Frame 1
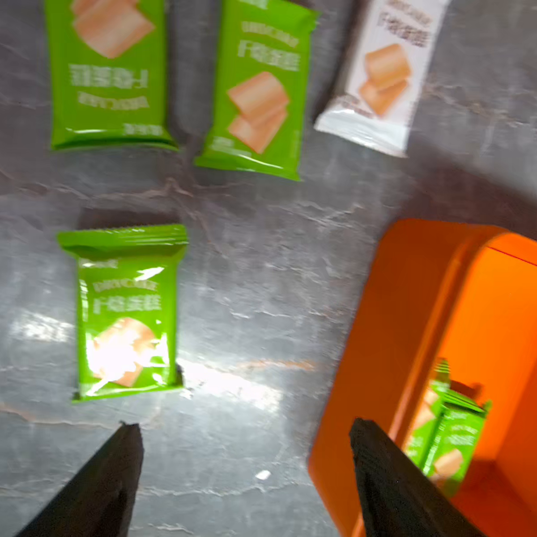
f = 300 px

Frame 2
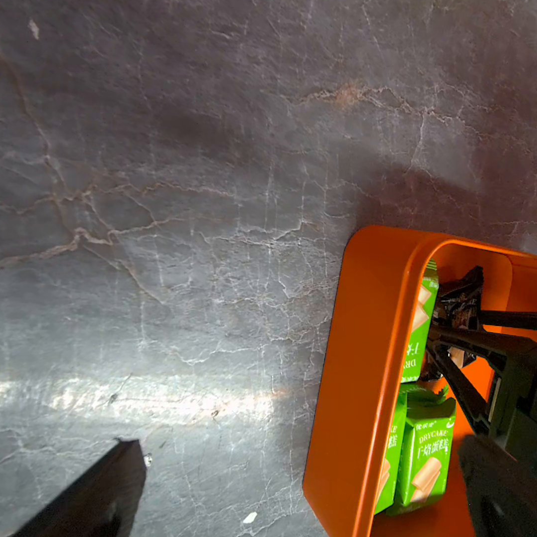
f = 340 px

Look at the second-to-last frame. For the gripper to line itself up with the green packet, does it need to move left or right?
left
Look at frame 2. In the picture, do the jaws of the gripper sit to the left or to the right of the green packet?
left
